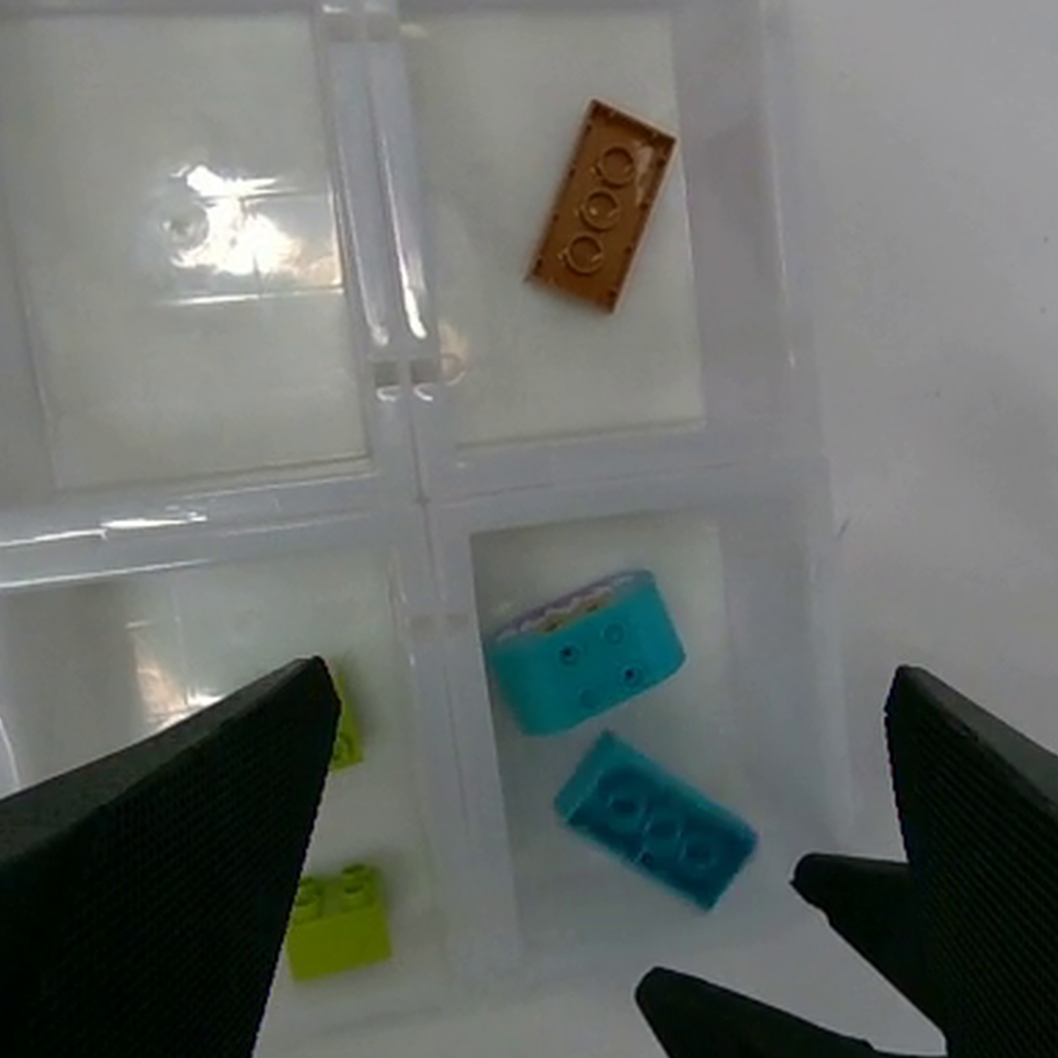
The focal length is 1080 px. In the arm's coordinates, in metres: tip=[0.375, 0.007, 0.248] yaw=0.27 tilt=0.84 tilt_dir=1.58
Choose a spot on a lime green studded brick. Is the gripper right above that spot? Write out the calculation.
Lime green studded brick: pixel (337, 929)
Going straight down, the gripper lands at: (474, 568)
Gap right in the image ≈ -0.039 m
Gap up in the image ≈ -0.123 m
Image right, in the arm's axes = (cos(yaw), sin(yaw)) = (cos(0.27), sin(0.27)) = (0.964, 0.267)
Image up, in the arm's axes = (-sin(yaw), cos(yaw)) = (-0.267, 0.964)
Move = gap right × image right + gap up × image up = -0.039 × (0.964, 0.267) + (-0.123) × (-0.267, 0.964) = (-0.005, -0.129) m
Target = tip + move = (0.375, 0.007) + (-0.005, -0.129) = (0.370, -0.122) m
Length of the move = √((-0.005)² + (-0.129)²) = 0.129 m
Lined up (within 0.02 m)? 0.129 ≥ 0.02, so no
